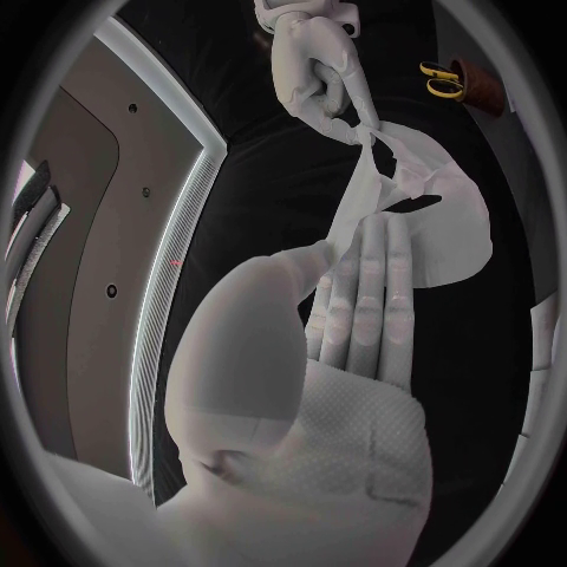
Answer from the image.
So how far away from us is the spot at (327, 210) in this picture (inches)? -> 25in
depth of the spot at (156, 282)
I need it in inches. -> 39in
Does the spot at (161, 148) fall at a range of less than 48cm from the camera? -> no
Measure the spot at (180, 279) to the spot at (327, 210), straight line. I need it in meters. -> 1.15m
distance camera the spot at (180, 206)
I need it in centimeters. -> 112cm
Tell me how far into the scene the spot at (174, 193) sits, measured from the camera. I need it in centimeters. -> 105cm
